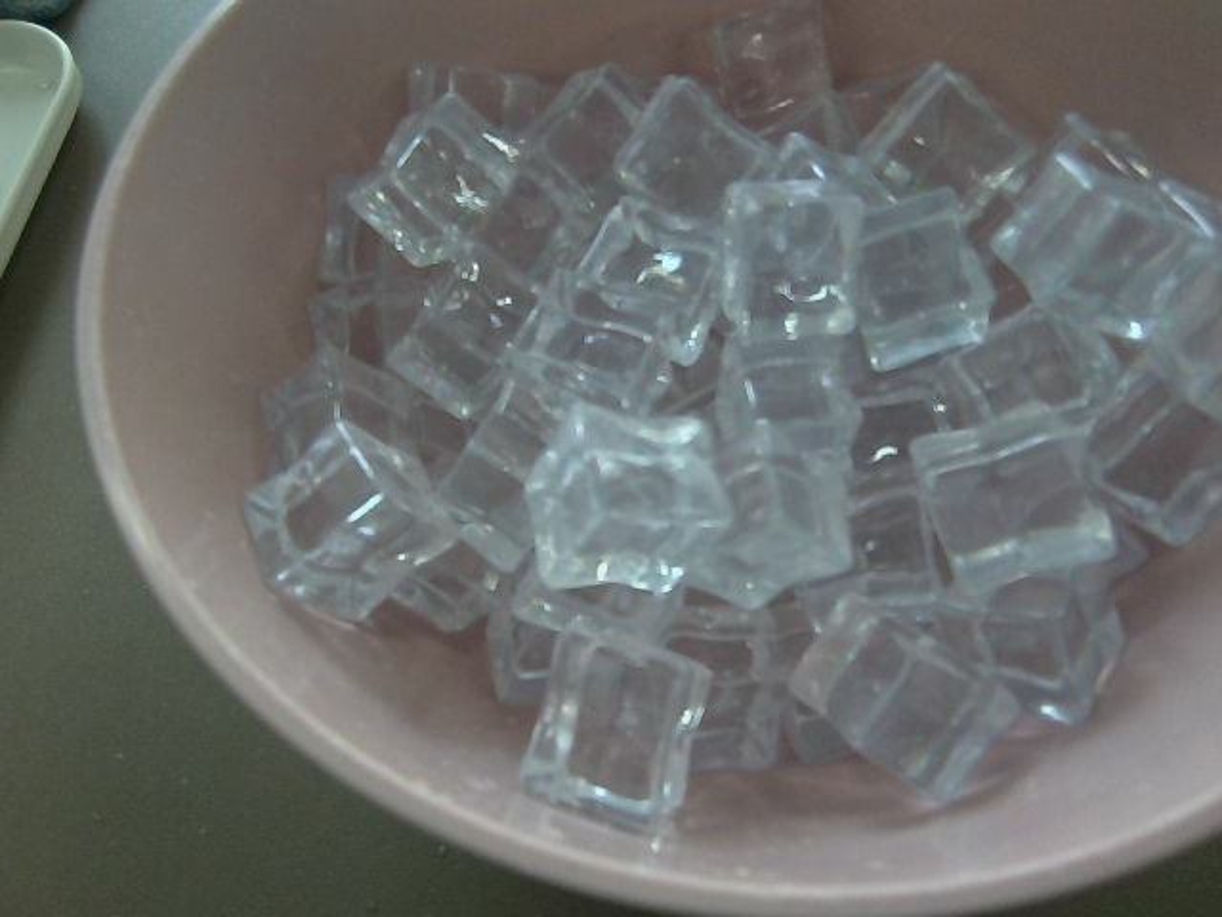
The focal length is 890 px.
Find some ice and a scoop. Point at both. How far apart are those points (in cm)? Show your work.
Ice: pixel (617, 725), depth ≈ 13.2 cm
Scoop: pixel (41, 77), depth ≈ 29.1 cm
Difference across the image ≈ 25.2 cm
Depth difference = 29.1 - 13.2 = 15.9 cm
Straight-line distance = √(difference across the image² + depth difference²) = √(25.2² + 15.9²) = 29.8 cm
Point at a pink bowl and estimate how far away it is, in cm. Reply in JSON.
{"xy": [281, 96], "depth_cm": 16.4}
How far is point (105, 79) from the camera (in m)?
0.294
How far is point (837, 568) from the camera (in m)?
0.143
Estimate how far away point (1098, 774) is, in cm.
11.2
